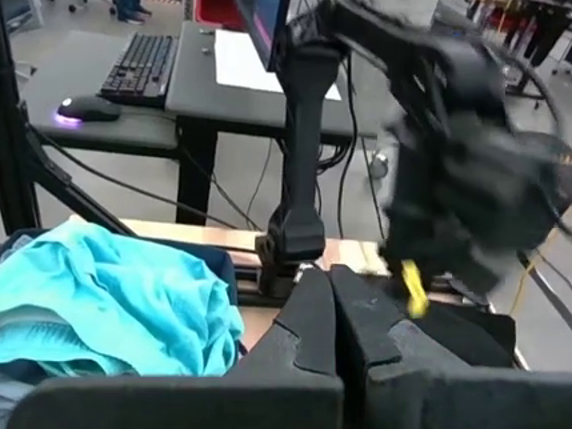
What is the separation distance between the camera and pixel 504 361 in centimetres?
65.3

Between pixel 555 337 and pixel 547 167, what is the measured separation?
85.93 inches

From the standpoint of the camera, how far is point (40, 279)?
38.1 centimetres

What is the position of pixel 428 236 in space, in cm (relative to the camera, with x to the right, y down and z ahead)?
(12.3, 1.9, 37.3)

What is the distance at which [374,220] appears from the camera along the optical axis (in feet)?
7.889

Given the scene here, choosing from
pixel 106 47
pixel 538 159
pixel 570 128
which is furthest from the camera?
pixel 570 128

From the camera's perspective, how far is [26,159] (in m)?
0.486

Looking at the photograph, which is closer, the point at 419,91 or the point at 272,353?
the point at 272,353

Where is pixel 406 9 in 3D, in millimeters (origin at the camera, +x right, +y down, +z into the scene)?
(579, -990, 2081)

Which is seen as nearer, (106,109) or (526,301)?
(106,109)

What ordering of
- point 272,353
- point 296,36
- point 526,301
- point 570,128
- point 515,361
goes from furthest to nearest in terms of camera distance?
point 570,128 > point 526,301 > point 515,361 > point 296,36 > point 272,353

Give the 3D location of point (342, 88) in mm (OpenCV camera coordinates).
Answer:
(135, -304, 1040)

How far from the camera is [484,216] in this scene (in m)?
0.321

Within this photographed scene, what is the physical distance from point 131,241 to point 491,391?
0.518 meters

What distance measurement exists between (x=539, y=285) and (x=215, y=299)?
2420 mm

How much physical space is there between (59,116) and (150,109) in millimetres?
187

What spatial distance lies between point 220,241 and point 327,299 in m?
0.686

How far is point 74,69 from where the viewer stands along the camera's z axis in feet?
3.346

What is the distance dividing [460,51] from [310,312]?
0.315 m

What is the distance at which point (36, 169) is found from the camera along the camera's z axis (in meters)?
0.497

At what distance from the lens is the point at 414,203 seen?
0.374 m

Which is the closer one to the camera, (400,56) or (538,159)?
(538,159)

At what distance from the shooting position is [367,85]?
7.574 feet
